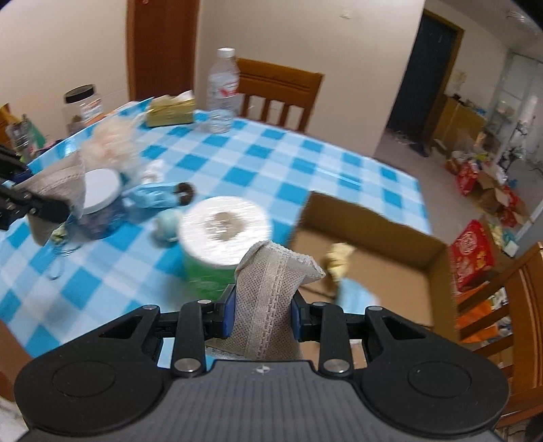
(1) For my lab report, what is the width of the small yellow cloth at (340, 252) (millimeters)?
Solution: Something like 33 mm.
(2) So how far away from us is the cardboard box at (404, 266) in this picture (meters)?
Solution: It's roughly 0.386 m from the lens.
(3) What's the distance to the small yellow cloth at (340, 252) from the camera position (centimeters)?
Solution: 35.7 cm or so.
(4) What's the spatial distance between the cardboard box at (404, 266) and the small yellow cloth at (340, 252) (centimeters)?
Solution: approx 13.8 cm
